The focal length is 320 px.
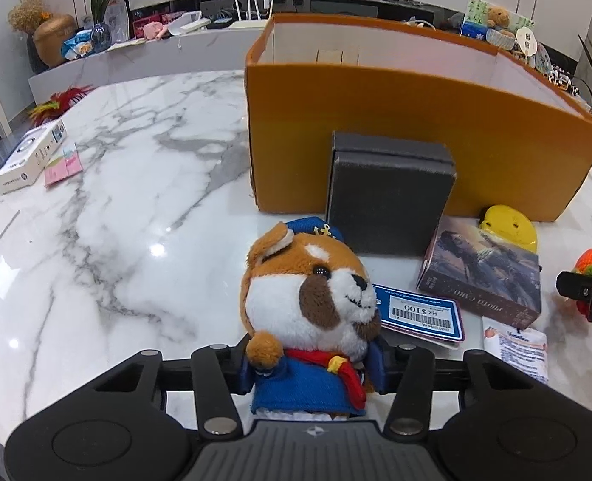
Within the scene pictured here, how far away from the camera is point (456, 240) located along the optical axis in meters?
0.195

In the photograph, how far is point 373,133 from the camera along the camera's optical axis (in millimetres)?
184

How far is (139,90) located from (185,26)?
3.910 feet

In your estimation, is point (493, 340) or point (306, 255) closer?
point (306, 255)

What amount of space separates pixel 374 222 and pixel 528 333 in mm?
135

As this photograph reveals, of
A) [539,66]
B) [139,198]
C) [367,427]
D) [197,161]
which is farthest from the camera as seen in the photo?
[539,66]

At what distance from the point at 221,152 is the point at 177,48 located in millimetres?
1415

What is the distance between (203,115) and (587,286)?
0.422m

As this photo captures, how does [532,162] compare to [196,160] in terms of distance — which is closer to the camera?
[532,162]

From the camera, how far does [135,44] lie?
1.272 m

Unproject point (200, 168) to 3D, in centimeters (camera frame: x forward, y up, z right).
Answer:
(29.1, 7.0, -9.2)

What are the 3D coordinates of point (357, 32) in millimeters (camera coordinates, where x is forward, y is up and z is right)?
(303, 241, 66)

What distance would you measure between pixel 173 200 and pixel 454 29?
171.8 cm

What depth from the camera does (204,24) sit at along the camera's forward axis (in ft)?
4.253

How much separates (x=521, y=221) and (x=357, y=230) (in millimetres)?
149

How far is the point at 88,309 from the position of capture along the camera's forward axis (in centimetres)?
18.9

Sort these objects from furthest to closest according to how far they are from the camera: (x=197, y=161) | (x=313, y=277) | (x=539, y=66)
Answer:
(x=539, y=66) → (x=197, y=161) → (x=313, y=277)

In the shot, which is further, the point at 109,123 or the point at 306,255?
the point at 109,123

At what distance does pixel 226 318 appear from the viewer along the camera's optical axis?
0.187m

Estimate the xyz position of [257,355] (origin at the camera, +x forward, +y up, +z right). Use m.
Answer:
(0.102, -0.038, -0.013)

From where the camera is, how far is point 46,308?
187 mm

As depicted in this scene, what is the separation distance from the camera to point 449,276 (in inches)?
6.86

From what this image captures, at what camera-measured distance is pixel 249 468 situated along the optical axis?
46mm
